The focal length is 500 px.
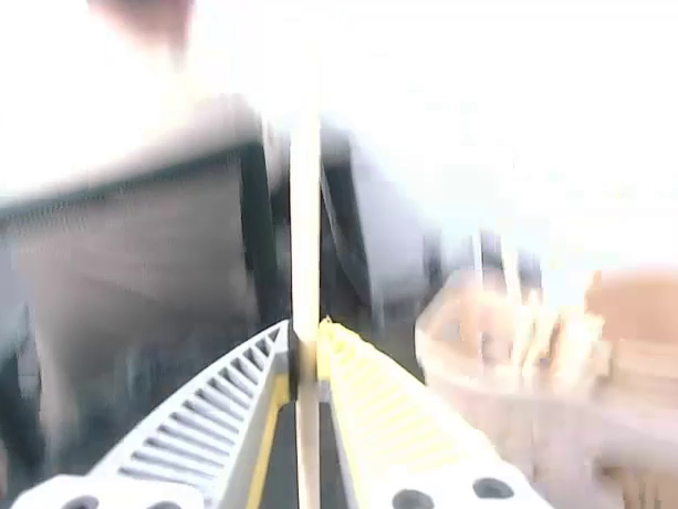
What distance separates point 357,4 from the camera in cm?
150.0

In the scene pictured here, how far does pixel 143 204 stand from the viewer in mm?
590

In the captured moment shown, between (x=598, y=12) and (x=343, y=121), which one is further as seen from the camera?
(x=343, y=121)

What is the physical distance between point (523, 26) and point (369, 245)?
94.0 cm

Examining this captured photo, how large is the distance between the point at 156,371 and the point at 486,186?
39.25 inches

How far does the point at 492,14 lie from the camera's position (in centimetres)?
108.6

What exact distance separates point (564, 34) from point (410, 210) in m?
0.872

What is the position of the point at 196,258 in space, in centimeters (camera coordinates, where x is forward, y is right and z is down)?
(65.0, -18.6, 0.5)

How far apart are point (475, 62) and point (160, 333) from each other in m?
0.952

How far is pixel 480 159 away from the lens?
1338 mm

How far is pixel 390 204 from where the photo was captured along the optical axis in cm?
174.7

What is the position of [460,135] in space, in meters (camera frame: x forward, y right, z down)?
(1.385, 0.333, -0.326)

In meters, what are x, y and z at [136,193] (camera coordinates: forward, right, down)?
(0.580, -0.236, -0.072)

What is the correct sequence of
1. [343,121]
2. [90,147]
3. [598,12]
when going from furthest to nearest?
[343,121] > [598,12] > [90,147]

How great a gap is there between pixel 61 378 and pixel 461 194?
46.12 inches

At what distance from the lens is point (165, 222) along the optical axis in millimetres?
609

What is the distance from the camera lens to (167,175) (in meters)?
0.581

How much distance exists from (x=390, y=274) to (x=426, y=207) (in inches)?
11.32

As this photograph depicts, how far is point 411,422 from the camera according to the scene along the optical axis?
0.311 feet

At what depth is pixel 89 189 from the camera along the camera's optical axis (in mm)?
560

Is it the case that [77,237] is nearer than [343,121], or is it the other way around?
[77,237]

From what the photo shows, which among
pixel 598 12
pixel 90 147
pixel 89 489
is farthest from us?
pixel 598 12

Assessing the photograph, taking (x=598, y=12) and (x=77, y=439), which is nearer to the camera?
(x=77, y=439)
